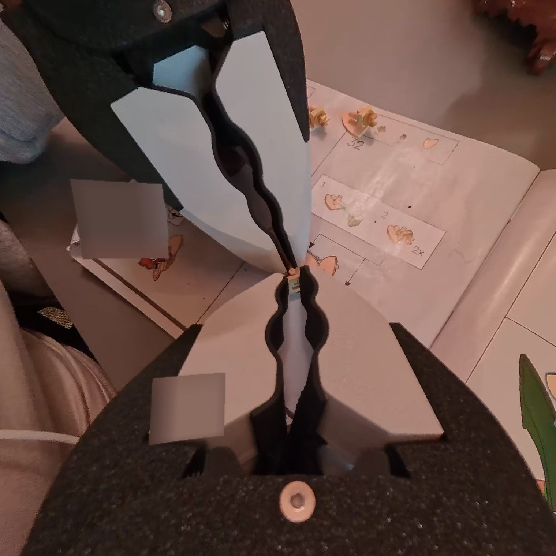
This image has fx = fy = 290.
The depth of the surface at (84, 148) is 223 mm.
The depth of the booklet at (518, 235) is 133 mm.
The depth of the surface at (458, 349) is 121 mm.
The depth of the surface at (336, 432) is 67 mm.
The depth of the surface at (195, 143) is 120 mm.
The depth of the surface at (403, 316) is 133 mm.
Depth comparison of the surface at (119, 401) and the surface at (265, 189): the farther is the surface at (265, 189).
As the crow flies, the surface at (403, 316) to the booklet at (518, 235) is 68 mm.
